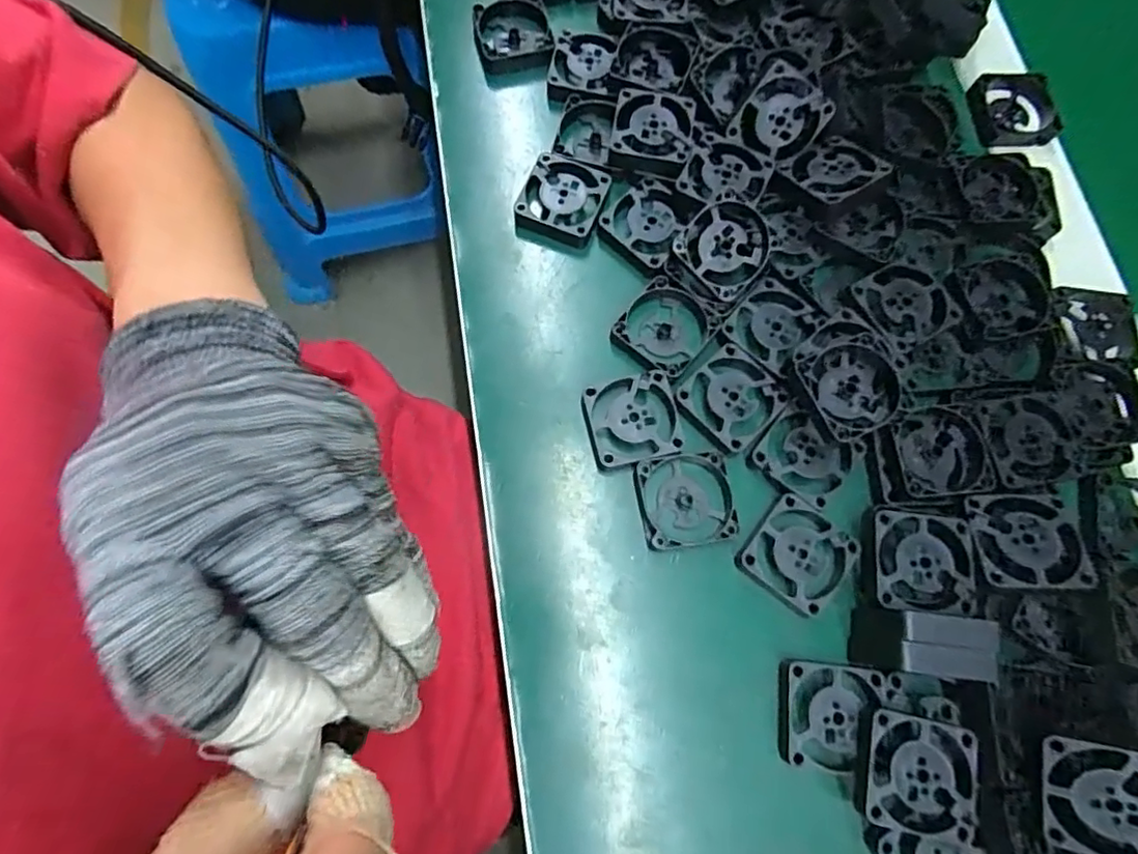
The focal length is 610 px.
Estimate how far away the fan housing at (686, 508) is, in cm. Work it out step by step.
Opposite edges: (676, 454), (697, 547)
True size ≈ 4.2 cm
Size in the image = √((697 - 676)² + (547 - 454)²) = 95 px
Distance from the camera = focal length · true size / size in the image = 610 · 4.2 / 95 = 27.0 cm
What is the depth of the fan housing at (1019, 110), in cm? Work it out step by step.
Opposite edges: (969, 111), (1057, 111)
True size ≈ 4.9 cm
Size in the image = 1057 - 969 = 88 px
Distance from the camera = focal length · true size / size in the image = 610 · 4.9 / 88 = 34.0 cm
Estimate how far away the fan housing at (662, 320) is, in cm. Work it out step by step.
Opposite edges: (631, 303), (702, 351)
True size ≈ 4.1 cm
Size in the image = √((702 - 631)² + (351 - 303)²) = 86 px
Distance from the camera = focal length · true size / size in the image = 610 · 4.1 / 86 = 29.1 cm
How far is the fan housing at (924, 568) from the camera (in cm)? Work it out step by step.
Opposite edges: (924, 513), (924, 612)
True size ≈ 4.2 cm
Size in the image = 612 - 513 = 99 px
Distance from the camera = focal length · true size / size in the image = 610 · 4.2 / 99 = 25.9 cm
